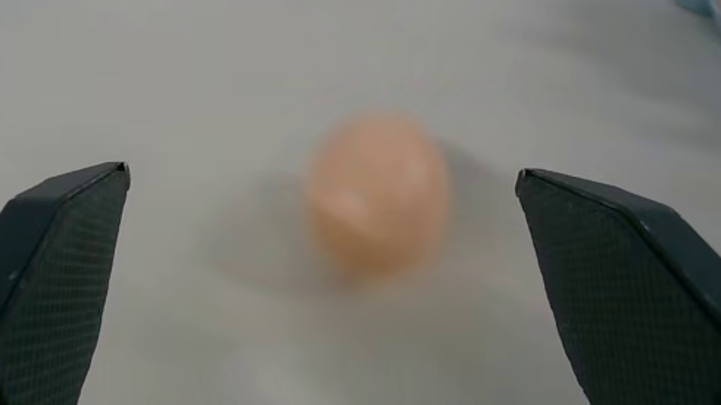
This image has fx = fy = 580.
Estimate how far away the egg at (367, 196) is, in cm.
15.8
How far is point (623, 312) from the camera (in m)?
0.072
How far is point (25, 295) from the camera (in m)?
0.063
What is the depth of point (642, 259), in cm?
6.9
